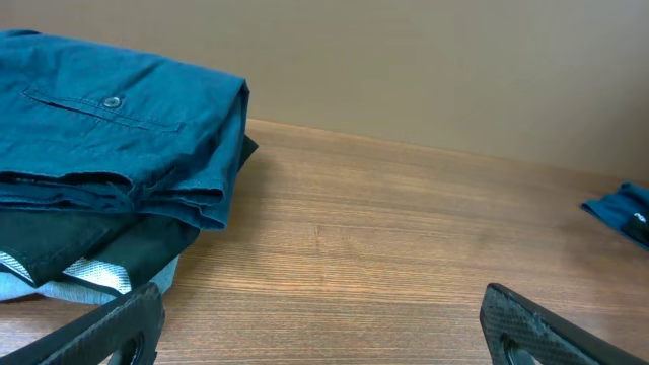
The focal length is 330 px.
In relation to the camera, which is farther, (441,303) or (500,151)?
(500,151)

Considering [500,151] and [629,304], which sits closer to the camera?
[629,304]

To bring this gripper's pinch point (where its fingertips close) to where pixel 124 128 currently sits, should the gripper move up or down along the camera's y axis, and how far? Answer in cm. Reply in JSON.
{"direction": "up", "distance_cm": 8.2}

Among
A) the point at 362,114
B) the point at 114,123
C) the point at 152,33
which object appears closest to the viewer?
the point at 114,123

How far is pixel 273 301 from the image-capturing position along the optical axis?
28.3 cm

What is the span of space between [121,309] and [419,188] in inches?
18.64

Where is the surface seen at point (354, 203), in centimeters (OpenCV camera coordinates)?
(3.8, 2.6, 43.7)

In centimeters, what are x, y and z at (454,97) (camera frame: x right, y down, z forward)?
(23.9, -15.8, 60.8)

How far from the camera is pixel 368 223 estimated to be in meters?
0.405

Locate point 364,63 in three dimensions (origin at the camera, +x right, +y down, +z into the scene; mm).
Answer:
(66, -203, 556)

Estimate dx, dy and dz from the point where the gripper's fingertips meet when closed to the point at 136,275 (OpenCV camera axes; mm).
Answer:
(-123, 26, 118)

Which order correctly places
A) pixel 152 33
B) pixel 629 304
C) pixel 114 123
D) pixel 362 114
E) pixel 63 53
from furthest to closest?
pixel 362 114 > pixel 152 33 > pixel 629 304 > pixel 63 53 > pixel 114 123

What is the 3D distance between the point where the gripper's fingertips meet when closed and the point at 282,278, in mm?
222

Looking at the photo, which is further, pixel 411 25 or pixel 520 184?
pixel 520 184

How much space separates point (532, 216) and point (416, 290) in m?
0.304

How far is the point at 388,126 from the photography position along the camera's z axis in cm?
62.9

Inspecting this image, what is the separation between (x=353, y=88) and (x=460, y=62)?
0.631 feet

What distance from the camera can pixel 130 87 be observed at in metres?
0.324

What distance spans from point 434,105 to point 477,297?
38.2 cm

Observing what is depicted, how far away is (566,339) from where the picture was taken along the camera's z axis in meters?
0.064

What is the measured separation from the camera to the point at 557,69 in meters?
0.595

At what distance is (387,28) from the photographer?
52.7 cm

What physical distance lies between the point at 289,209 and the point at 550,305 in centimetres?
30.6

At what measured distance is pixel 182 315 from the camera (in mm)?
253

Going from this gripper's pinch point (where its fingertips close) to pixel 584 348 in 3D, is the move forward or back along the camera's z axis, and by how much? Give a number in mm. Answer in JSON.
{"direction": "back", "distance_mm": 35}

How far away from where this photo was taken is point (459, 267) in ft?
1.226

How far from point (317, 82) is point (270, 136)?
0.413 ft
